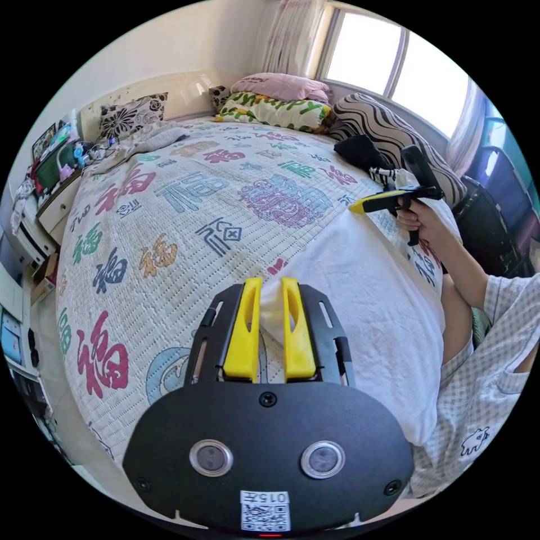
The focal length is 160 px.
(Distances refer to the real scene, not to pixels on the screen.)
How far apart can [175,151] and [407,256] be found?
888 millimetres

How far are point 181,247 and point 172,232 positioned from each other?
4.4cm

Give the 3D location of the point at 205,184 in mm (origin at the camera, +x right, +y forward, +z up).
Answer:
(-160, 320, 217)

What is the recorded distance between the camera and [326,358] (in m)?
0.065

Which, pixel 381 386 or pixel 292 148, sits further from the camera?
pixel 292 148

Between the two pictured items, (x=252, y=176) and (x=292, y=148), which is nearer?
(x=252, y=176)

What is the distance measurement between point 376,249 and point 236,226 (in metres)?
0.288

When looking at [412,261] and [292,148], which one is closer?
[412,261]

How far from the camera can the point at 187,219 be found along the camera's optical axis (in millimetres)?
253

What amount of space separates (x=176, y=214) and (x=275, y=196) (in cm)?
20.8

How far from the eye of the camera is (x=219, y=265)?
0.718 ft

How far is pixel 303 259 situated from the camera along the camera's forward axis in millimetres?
247

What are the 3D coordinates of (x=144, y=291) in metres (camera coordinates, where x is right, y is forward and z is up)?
(-0.184, 0.184, -0.022)

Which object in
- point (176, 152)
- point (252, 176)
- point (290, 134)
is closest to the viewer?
point (252, 176)

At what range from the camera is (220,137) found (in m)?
0.566

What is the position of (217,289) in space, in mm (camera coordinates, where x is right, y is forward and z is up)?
(-73, 203, -19)

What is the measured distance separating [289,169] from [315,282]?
37.5cm

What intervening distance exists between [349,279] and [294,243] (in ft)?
0.358

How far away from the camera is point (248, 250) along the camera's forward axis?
235 mm

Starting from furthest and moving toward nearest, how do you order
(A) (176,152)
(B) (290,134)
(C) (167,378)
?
(B) (290,134) > (A) (176,152) > (C) (167,378)

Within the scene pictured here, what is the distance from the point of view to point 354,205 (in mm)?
330

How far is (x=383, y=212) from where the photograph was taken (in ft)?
1.246

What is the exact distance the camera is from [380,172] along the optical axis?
486 millimetres
